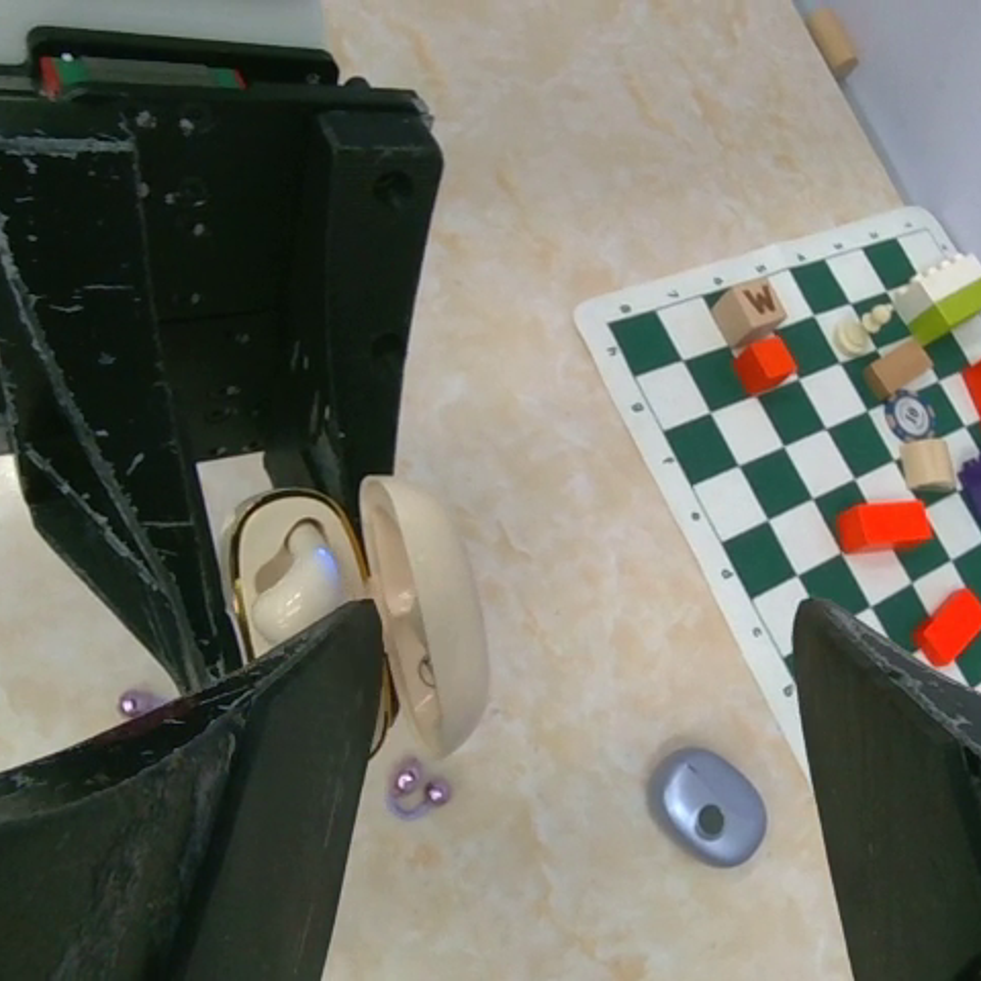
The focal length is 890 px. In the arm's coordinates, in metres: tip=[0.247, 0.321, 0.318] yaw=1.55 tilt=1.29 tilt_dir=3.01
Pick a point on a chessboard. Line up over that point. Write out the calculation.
Chessboard: at (765, 460)
Spot straight below the gripper: (356, 774)
Gap right in the image ≈ 0.221 m
Gap up in the image ≈ 0.194 m
Image right, in the arm's axes = (cos(yaw), sin(yaw)) = (cos(1.55), sin(1.55)) = (0.021, 1.000)
Image up, in the arm's axes = (-sin(yaw), cos(yaw)) = (-1.000, 0.021)
Move = gap right × image right + gap up × image up = 0.221 × (0.021, 1.000) + 0.194 × (-1.000, 0.021) = (-0.189, 0.225) m
New position = tip + move = (0.247, 0.321) + (-0.189, 0.225) = (0.058, 0.546) m
Distance to move = √((-0.189)² + 0.225²) = 0.294 m
Lined up before moving (within 0.02 m)? 0.294 ≥ 0.02, so no
